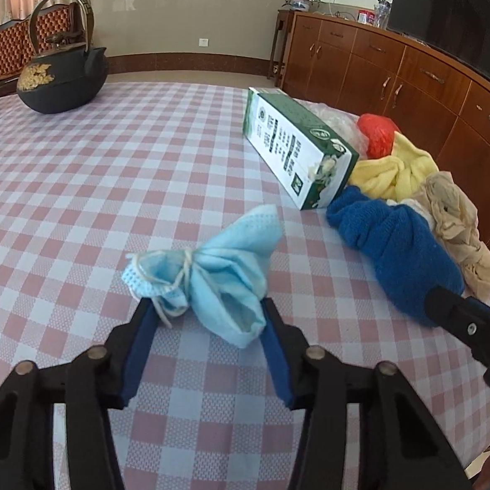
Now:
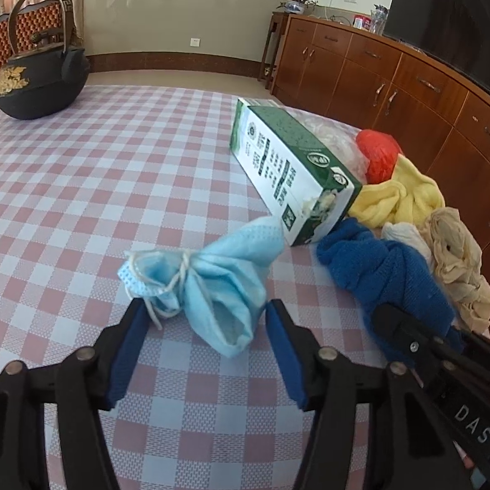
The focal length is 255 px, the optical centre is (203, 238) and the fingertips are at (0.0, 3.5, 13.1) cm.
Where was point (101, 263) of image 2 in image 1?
[120, 257]
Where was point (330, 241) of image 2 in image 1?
[337, 206]
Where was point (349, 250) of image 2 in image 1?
[357, 207]
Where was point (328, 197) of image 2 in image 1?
[329, 162]
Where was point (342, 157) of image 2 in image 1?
[343, 134]
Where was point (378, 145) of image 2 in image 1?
[377, 126]
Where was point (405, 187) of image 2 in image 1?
[403, 162]
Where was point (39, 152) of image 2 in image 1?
[60, 147]
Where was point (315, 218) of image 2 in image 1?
[319, 181]
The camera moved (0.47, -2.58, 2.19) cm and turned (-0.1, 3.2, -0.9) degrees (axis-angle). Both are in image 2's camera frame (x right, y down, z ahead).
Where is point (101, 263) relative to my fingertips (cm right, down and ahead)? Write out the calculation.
In image 1: (120, 257)
Lens distortion: small
With the camera's turn undone = (120, 257) rotated by (0.1, -3.2, 0.9) degrees = (104, 255)
Shift in y = 255 - 263 = -8 px, too small to triangulate
Depth ≈ 14.1 cm
Right of the camera ≈ -6.0 cm
Down from the camera ≈ 1.4 cm
From the fingertips = (right, down, depth) - fingertips = (-6.0, 1.4, 14.1) - (0.0, 3.5, 13.1) = (-6.0, -2.1, 1.0) cm
Would closing now pinch that exact spot? no
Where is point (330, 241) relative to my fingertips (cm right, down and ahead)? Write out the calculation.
In image 1: (337, 206)
Lens distortion: too large to triangulate
Depth ≈ 15.2 cm
Right of the camera ≈ 8.2 cm
Down from the camera ≈ 0.2 cm
From the fingertips = (right, down, depth) - fingertips = (8.2, 0.2, 15.2) - (0.0, 3.5, 13.1) = (8.2, -3.3, 2.1) cm
Would closing now pinch that exact spot? no
